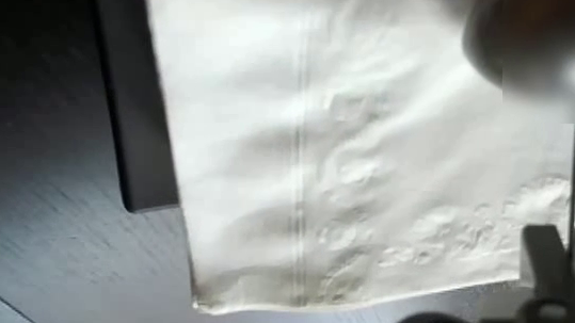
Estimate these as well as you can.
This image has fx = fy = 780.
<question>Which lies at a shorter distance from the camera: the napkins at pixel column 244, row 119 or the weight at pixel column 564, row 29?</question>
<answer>It looks like the weight is nearer.</answer>
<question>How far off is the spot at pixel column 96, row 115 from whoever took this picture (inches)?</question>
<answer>Maybe 12.2 inches.</answer>
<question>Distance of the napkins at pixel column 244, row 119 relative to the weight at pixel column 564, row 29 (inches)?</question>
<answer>roughly 2.8 inches</answer>
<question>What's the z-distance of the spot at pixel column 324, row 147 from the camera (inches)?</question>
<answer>7.2 inches, roughly.</answer>
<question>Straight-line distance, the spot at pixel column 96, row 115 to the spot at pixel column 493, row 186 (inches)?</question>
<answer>Looks like 6.6 inches.</answer>
